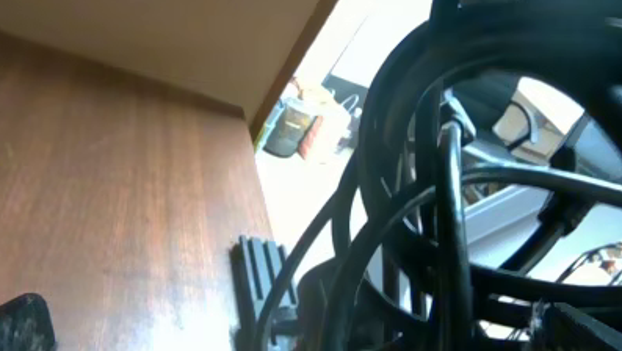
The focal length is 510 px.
By how much does the camera's distance to the surface at x=149, y=165 exceed its distance to the surface at x=544, y=336? [cm] Roughly 55.8 cm.
As seen in the photo, which lies farther from the camera: the surface at x=260, y=39 or the surface at x=603, y=165? The surface at x=260, y=39.
What's the range from the camera to the surface at x=154, y=334? [cm] Roughly 46.9 cm.
Is it more than 34 cm from the camera to the surface at x=140, y=276? True or false? True.
What's the distance to the surface at x=41, y=60 from the camera position? [cm] Roughly 72.1 cm.
Please determine how far apart the surface at x=154, y=334 and the surface at x=149, y=165 are. [cm] Roughly 25.3 cm.
